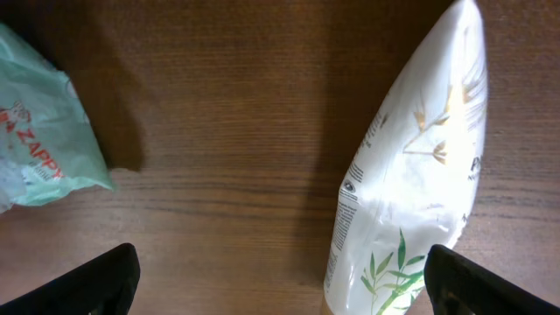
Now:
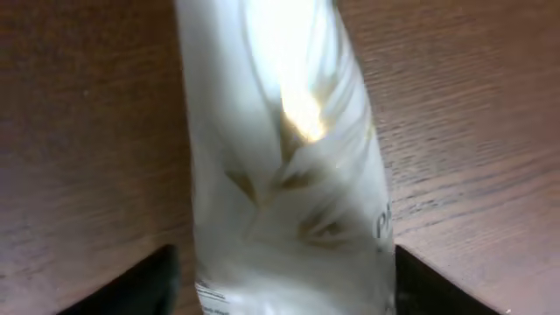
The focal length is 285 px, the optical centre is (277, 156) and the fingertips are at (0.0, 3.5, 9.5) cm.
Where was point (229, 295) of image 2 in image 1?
[367, 187]
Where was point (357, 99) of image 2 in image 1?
[482, 94]
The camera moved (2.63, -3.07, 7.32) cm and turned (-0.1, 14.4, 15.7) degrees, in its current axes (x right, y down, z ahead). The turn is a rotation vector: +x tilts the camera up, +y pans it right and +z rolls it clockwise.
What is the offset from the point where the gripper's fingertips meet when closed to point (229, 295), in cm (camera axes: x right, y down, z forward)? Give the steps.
In image 1: (367, 187)
Lens distortion: small
With the camera's turn undone = (367, 187) rotated by (0.1, -14.4, -15.7) degrees = (298, 170)
Shift in y = 170 - 295 = -125 px
Pixels from centre = 170 - 156 = 14 px
Depth = (focal length * move down - pixels from centre * move ahead) / shift = (285 * (-3.07) - 14 * 7.32) / (-125) = (-874.95 - 102.48) / (-125) = -977.43 / (-125) = 7.8 cm
Right of the camera = (x - centre x) * depth / focal length = (229 - 277) * 7.8 / 285 = -1.3 cm
Down from the camera = (y - centre y) * depth / focal length = (295 - 156) * 7.8 / 285 = 3.8 cm
From the fingertips = (right, down, depth) - fingertips = (-1.3, 3.8, 7.8) - (0.0, 3.5, 9.5) = (-1.3, 0.3, -1.7) cm
Between the fingers? yes
